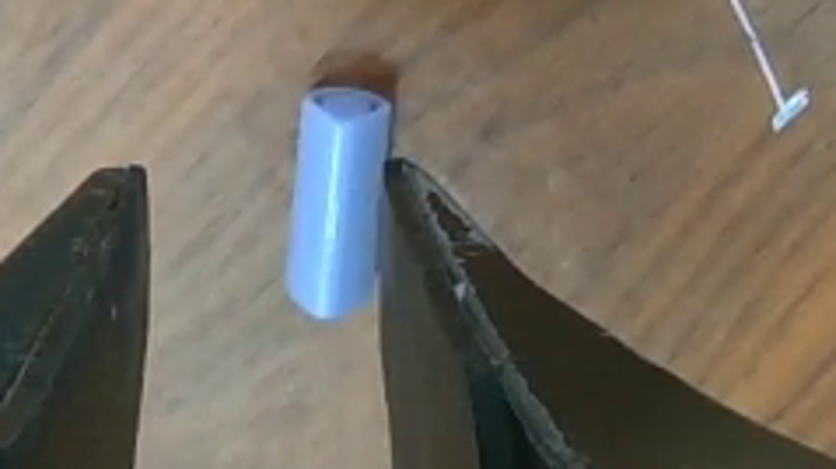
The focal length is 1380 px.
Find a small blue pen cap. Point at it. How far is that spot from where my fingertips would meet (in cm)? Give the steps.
Where the fingertips would meet: pixel (256, 201), depth ≈ 14.9 cm
Small blue pen cap: pixel (348, 120), depth ≈ 18.6 cm
Ahead = object depth - fingertip depth = 18.6 - 14.9 = 3.7 cm
Right of the fingertips ≈ 1.2 cm
Down from the fingertips ≈ -0.6 cm
Distance = sqrt(ahead^2 + right^2 + down^2) = sqrt(3.7^2 + 1.2^2 + (-0.6)^2) = 3.9 cm
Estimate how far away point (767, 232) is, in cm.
19.0
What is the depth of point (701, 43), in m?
0.183
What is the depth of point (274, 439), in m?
0.214
